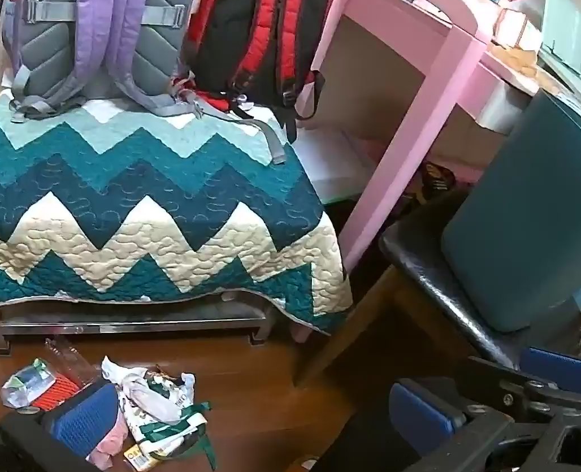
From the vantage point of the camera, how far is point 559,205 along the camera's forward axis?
45.4cm

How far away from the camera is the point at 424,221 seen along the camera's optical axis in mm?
699

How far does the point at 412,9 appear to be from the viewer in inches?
26.55

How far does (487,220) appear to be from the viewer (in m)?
0.561

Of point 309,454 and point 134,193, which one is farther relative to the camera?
point 309,454

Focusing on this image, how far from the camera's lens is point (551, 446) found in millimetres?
66

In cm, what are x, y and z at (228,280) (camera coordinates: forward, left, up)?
(73.2, 10.8, -7.7)

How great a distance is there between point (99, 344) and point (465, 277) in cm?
71.3

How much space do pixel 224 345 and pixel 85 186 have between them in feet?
1.607

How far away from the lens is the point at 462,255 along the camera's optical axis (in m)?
0.604

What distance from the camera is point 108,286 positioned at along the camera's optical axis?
0.632 metres

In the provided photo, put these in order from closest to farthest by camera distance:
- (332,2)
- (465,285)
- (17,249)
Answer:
(17,249)
(465,285)
(332,2)

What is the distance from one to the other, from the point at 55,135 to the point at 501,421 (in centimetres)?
76.6

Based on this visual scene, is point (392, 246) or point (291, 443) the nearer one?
point (392, 246)

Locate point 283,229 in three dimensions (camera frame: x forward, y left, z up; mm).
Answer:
(689, 11, 10)

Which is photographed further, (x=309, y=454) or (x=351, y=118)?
(x=351, y=118)

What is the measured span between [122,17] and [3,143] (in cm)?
29.6

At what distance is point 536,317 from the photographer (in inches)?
21.57

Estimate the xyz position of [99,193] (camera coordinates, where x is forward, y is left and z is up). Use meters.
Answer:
(0.583, 0.281, 0.068)

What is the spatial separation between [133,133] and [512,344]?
0.745 m

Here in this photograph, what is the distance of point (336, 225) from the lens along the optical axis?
0.987 m

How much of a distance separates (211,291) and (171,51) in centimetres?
46.8

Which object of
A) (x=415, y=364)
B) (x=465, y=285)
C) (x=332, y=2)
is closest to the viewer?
(x=465, y=285)
